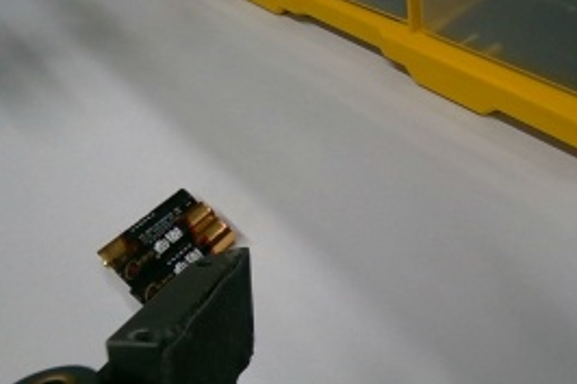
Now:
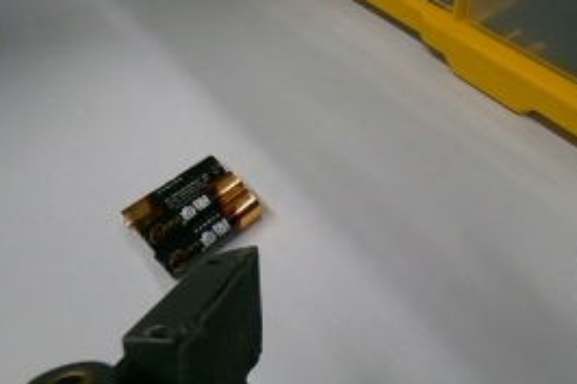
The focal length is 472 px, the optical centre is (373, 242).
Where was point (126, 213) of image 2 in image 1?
[102, 253]
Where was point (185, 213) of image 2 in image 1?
[158, 247]
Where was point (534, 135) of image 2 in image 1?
[499, 134]
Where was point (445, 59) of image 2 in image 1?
[407, 70]
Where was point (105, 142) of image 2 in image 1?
[81, 186]
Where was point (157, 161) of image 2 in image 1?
[132, 200]
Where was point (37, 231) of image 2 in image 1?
[19, 279]
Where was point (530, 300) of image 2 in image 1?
[504, 297]
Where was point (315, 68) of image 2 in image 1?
[281, 93]
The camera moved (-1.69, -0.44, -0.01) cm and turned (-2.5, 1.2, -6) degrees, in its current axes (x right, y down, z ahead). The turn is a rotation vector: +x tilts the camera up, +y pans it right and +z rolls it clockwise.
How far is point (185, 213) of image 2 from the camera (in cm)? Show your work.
Same point in image 1: (158, 247)
Lens distortion: small
Corrected for the turn = (158, 247) rotated by (2.5, -1.2, 6) degrees = (147, 203)
Parallax in x = 147 - 185 = -38 px
Pixels from centre = 147 - 373 = -226 px
Depth = (focal length * move right - pixels from centre * move ahead) / parallax = (472 * (-1.69) - (-226) * (-0.01)) / (-38) = (-797.68 - 2.26) / (-38) = -799.94 / (-38) = 21.1 cm
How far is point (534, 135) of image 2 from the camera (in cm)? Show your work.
Same point in image 1: (499, 134)
Lens distortion: small
Corrected for the turn = (499, 134) rotated by (2.5, -1.2, 6) degrees = (501, 126)
Parallax in x = 501 - 534 = -33 px
Pixels from centre = 501 - 373 = 128 px
Depth = (focal length * move right - pixels from centre * move ahead) / parallax = (472 * (-1.69) - 128 * (-0.01)) / (-33) = (-797.68 - (-1.28)) / (-33) = -796.4 / (-33) = 24.1 cm
